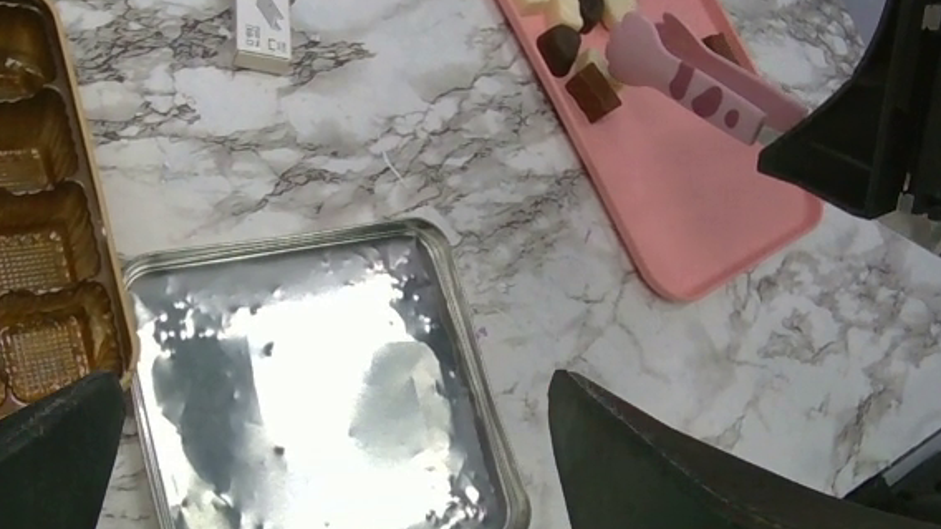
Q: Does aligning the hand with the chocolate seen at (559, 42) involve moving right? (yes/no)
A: Yes
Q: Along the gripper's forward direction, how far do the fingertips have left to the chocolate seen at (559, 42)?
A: Roughly 14.3 inches
